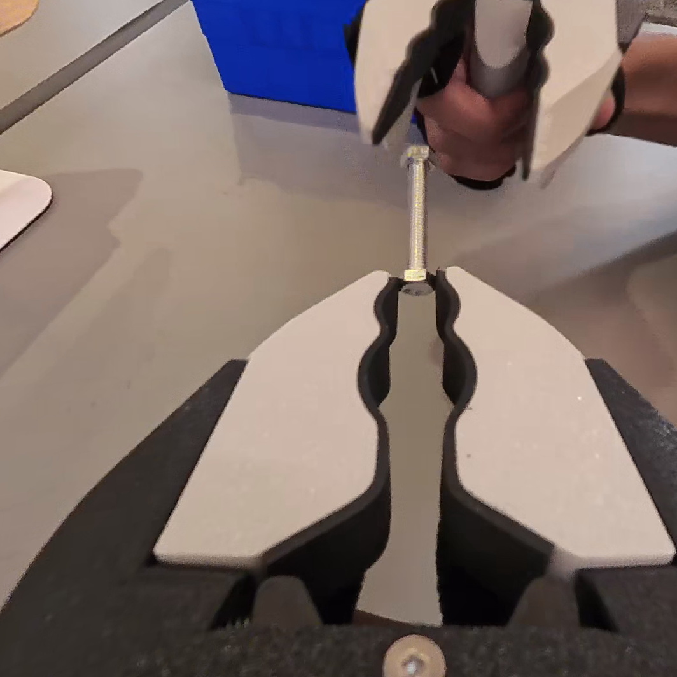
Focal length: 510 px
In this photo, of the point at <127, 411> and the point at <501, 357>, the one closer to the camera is the point at <501, 357>.
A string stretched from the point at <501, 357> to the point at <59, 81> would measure 54.3 centimeters.
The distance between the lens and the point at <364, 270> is 33.5 centimeters.
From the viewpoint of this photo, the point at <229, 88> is 46.8 centimeters away.
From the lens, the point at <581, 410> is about 7.9 centimeters away.
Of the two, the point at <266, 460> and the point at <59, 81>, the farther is the point at <59, 81>.
